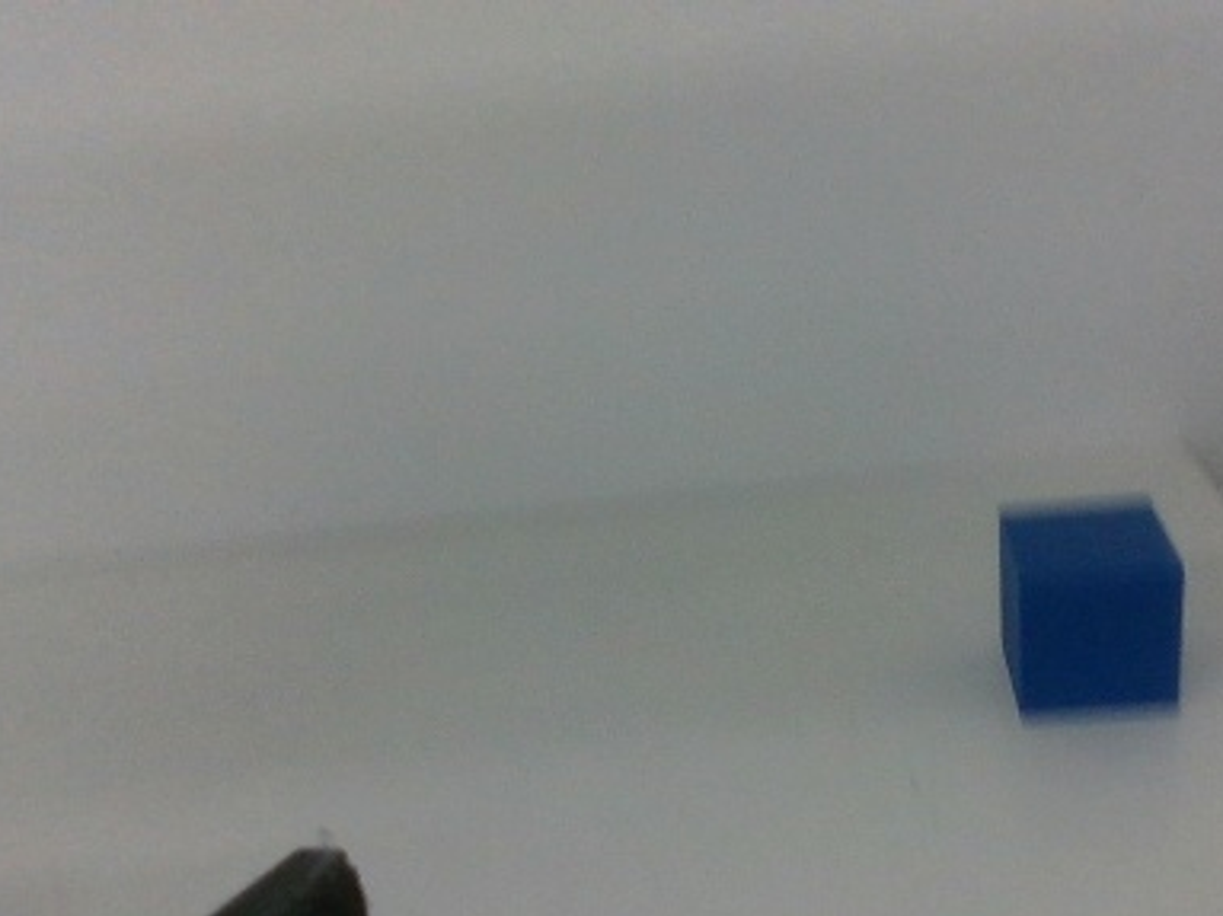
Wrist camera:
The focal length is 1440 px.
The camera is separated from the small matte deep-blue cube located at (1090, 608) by 44.1 cm.
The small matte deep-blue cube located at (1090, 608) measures 5.3 cm across.
